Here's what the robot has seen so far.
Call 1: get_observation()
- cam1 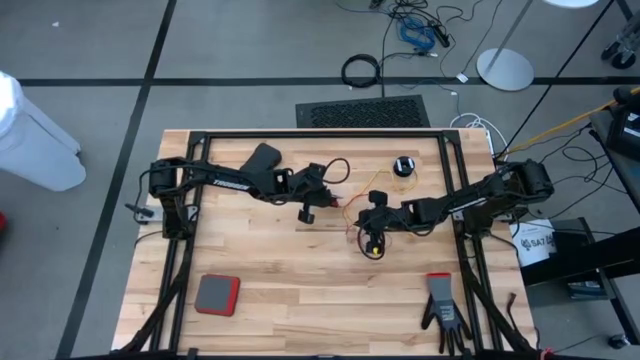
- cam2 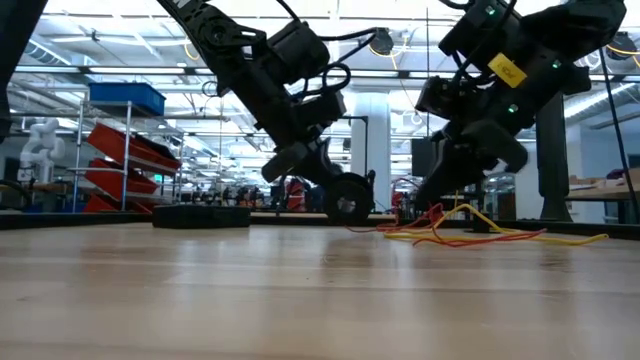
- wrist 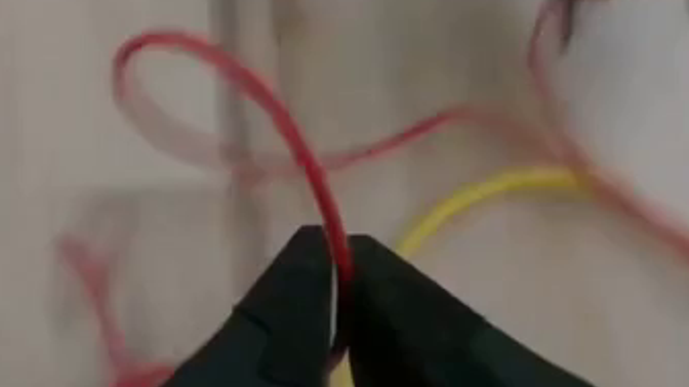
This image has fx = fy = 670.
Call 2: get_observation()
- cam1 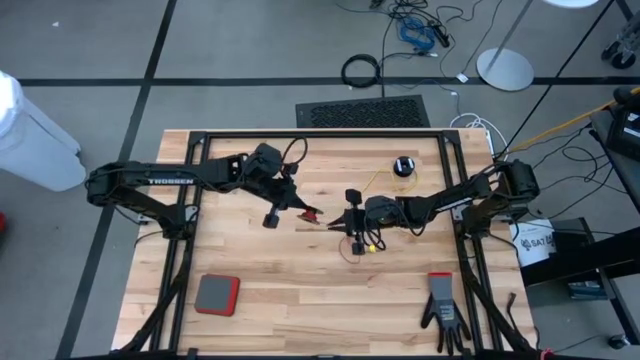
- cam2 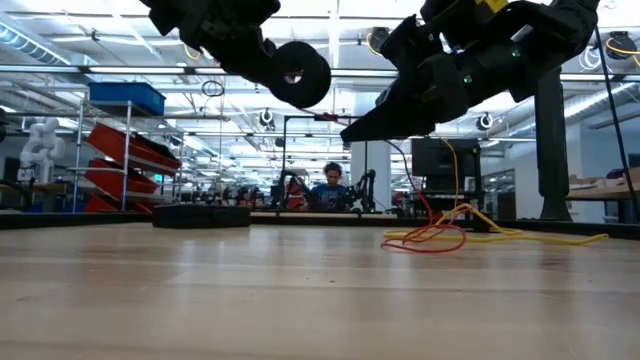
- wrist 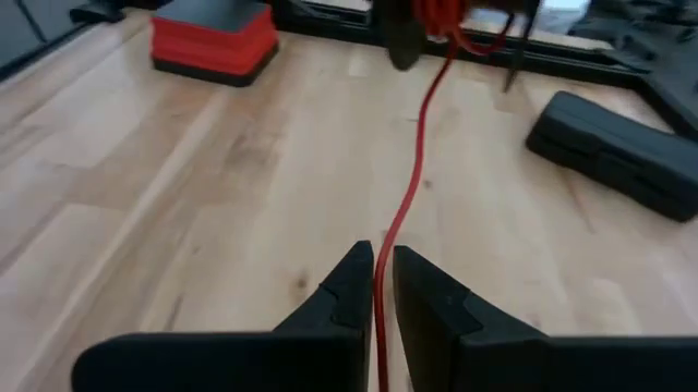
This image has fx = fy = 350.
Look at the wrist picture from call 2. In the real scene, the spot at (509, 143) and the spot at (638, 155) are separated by 0.108 metres, point to point.
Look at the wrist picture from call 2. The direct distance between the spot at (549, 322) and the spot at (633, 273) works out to 0.097 metres.
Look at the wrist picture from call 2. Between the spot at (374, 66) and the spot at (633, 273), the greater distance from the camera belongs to the spot at (374, 66).
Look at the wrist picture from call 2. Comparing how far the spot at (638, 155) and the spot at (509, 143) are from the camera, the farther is the spot at (509, 143).
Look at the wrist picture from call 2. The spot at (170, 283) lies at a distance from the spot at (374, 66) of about 0.349 metres.
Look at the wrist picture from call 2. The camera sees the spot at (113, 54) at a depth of 0.389 metres.
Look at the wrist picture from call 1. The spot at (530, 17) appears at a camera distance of 0.194 metres.
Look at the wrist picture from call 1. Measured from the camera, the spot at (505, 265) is 0.167 metres away.
